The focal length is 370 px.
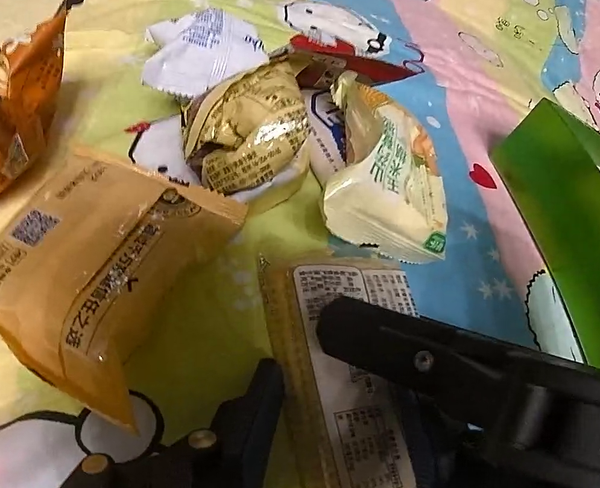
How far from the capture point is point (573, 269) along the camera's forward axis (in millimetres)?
195

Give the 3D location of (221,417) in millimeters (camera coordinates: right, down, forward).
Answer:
(-21, 43, 85)

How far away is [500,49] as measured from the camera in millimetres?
489

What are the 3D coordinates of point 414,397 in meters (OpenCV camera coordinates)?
(0.029, 0.039, 0.085)

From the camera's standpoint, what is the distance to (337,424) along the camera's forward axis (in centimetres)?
10.3

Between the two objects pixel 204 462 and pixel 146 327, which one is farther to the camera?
pixel 146 327

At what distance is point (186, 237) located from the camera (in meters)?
0.112

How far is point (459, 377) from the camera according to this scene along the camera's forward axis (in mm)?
61

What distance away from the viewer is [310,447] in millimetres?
102

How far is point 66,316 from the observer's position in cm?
7.5

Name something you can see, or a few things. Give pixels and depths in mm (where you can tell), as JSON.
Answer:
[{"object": "green box", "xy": [584, 245], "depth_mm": 187}, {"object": "cartoon sheet", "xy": [11, 487]}, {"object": "orange bag", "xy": [102, 269], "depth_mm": 87}]

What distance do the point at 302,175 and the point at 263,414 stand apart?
0.106 m

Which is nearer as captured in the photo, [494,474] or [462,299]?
[494,474]

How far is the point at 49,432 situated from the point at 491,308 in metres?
0.205

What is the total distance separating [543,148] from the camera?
0.713 feet

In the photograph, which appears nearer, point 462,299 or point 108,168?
point 108,168

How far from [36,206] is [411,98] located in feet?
0.846
